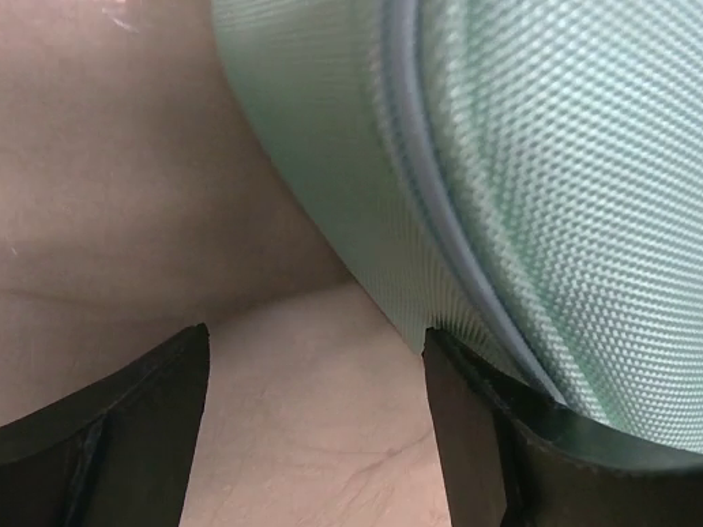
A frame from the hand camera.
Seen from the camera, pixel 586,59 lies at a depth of 0.08 m.
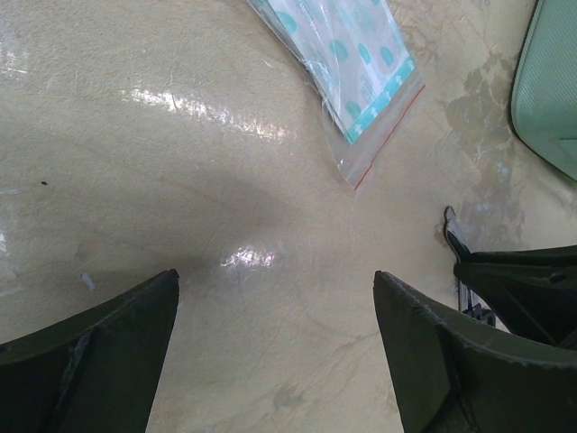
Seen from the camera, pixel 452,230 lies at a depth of 0.26 m.
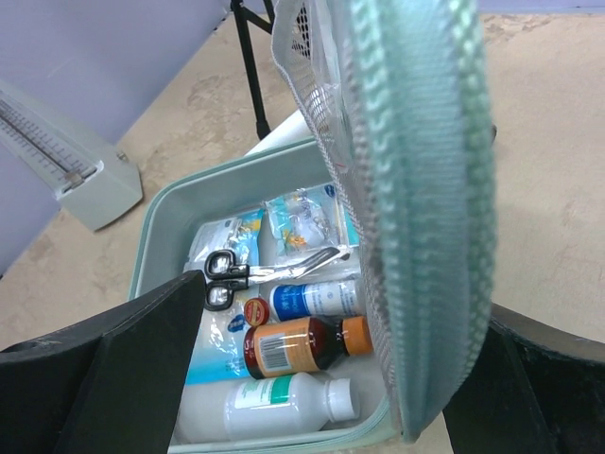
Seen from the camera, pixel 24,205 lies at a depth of 0.61 m.
